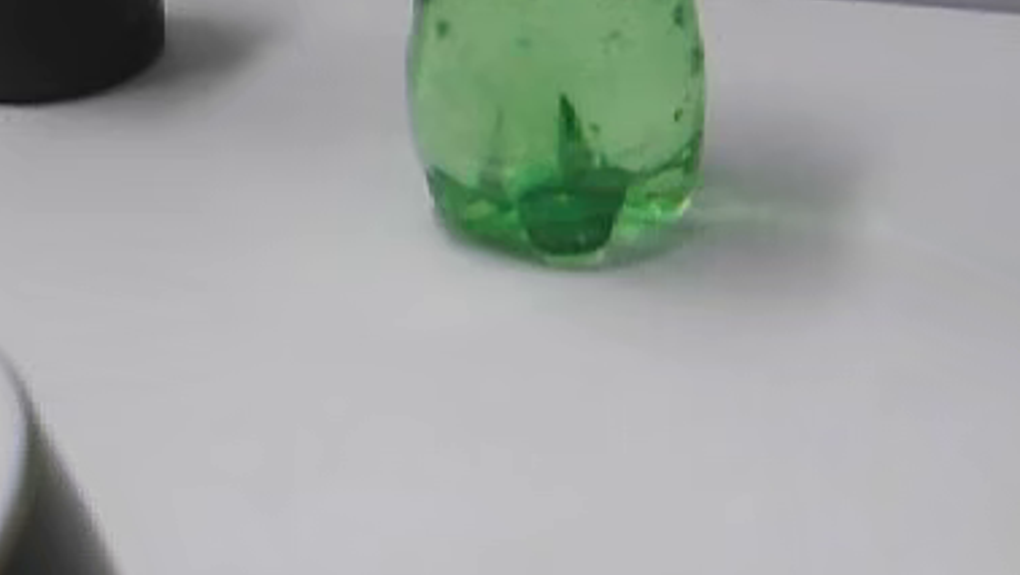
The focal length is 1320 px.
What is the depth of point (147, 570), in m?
0.204
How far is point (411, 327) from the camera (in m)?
0.250
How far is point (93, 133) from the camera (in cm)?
31.4
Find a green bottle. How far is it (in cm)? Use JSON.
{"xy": [557, 52], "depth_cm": 24.3}
